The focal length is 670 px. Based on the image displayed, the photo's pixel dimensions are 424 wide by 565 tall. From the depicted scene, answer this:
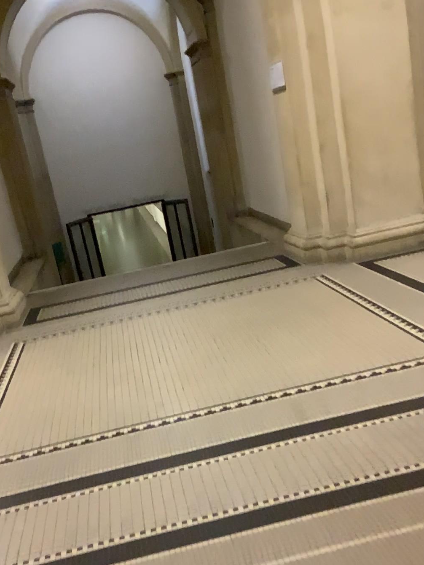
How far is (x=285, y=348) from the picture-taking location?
412 centimetres

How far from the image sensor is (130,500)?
2.68 meters

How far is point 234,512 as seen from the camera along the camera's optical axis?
2.45 m

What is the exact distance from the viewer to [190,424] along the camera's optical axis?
10.9 feet

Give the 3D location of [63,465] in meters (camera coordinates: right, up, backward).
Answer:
(-0.70, -0.87, -3.11)

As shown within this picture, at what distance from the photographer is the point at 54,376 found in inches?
172

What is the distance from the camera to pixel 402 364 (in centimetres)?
354

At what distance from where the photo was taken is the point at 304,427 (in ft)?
10.0

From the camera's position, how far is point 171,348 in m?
4.51

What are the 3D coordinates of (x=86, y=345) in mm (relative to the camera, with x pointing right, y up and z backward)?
(-938, -472, -4943)

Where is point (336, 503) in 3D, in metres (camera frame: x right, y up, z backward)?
(0.45, -0.80, -2.39)

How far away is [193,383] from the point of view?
3.83m
